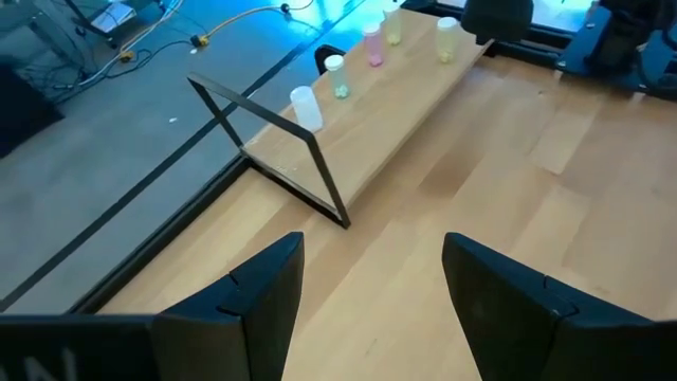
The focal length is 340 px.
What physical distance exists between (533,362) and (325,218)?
16.09 inches

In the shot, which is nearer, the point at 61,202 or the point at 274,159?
the point at 274,159

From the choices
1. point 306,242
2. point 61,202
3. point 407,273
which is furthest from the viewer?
point 61,202

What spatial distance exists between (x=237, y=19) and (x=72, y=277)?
2.05 m

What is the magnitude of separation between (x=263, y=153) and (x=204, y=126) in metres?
1.66

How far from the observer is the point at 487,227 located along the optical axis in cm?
41.6

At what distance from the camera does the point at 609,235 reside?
382 millimetres

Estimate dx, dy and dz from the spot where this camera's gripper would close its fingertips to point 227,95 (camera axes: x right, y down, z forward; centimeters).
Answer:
(-13.3, -12.4, 25.8)

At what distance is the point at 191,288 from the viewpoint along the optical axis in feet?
1.47

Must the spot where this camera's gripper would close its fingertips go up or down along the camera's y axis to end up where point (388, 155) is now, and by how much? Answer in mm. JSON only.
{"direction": "up", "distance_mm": 70}

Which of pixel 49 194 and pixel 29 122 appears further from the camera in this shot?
pixel 29 122

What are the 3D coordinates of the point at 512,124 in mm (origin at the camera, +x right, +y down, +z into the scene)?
(248, -100, 494)

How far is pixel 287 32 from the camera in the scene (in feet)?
7.73

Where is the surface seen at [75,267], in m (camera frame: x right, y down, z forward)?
(-1.251, 0.346, 1.590)

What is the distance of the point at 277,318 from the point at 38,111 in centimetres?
305.8

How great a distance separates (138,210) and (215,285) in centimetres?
192.2

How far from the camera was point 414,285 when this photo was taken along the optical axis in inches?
15.55

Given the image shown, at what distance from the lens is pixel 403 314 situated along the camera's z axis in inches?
14.92

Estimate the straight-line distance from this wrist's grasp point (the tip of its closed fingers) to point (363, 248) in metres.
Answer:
0.33

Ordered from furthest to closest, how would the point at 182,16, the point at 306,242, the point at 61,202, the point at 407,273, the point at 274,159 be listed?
1. the point at 182,16
2. the point at 61,202
3. the point at 274,159
4. the point at 306,242
5. the point at 407,273

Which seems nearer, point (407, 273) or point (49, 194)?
point (407, 273)

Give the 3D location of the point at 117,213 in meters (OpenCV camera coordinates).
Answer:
(-1.139, 0.100, 1.727)

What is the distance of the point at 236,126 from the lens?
73.63 inches

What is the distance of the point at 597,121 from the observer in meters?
0.47

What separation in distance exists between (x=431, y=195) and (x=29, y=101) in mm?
2876

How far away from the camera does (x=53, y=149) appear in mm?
2146

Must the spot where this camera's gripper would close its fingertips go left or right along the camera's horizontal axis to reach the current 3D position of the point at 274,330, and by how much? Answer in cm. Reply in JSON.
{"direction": "left", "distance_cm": 2.6}
